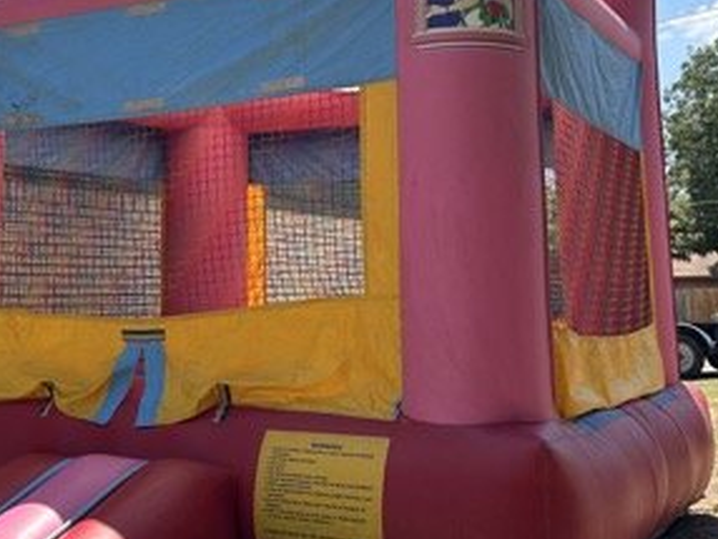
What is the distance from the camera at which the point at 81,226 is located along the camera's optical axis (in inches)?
265

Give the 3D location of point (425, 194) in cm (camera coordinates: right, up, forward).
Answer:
(26, 30, 466)

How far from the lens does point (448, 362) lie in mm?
4588

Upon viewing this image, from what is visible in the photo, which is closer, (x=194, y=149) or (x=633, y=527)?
(x=633, y=527)

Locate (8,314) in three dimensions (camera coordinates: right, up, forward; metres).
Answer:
(-1.72, -0.22, 5.74)

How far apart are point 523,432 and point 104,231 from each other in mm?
3321

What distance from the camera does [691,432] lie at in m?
6.57

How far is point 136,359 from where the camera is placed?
5420mm

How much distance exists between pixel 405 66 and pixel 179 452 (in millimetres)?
1899

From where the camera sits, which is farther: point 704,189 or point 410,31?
point 704,189

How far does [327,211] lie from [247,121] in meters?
0.75

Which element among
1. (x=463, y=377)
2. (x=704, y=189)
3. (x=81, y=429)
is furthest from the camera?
(x=704, y=189)

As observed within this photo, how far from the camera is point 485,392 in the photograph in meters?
4.55

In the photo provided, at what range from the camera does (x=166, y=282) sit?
7.16m

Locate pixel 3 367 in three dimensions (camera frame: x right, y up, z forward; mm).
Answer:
(-1724, -475, 5677)

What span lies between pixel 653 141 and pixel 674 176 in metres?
42.5

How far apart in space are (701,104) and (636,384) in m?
42.9

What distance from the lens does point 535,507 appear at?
4294mm

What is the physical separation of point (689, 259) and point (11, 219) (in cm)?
4386

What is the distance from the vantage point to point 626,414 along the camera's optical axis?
557cm

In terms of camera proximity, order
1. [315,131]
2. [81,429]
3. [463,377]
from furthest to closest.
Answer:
1. [315,131]
2. [81,429]
3. [463,377]

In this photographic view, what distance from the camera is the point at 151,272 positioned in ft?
23.5

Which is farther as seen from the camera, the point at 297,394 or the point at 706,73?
the point at 706,73
